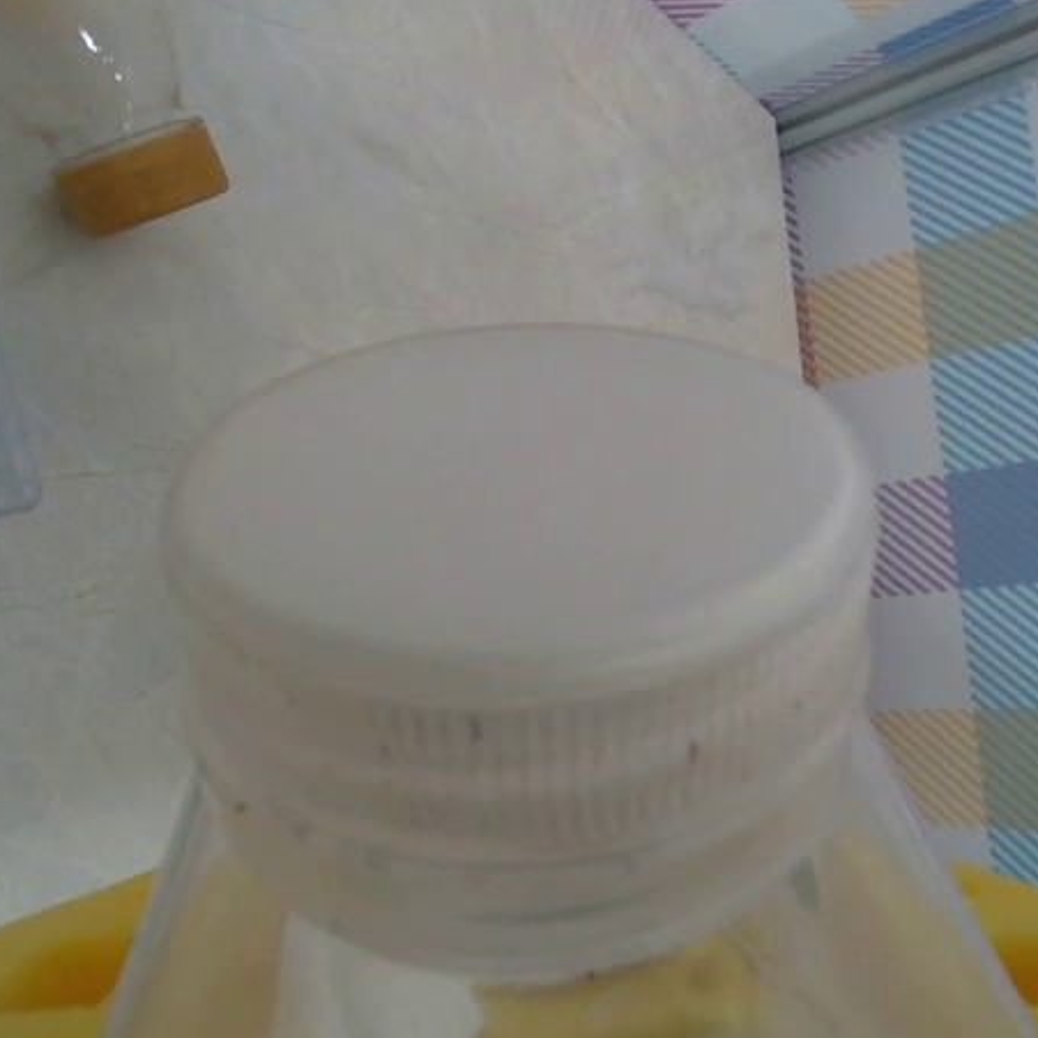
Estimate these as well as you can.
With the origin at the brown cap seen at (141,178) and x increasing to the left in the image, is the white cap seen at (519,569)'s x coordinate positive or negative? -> negative
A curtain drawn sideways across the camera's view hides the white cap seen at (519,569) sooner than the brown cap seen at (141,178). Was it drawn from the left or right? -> right
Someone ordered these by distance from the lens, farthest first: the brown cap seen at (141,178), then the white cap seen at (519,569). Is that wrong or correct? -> correct
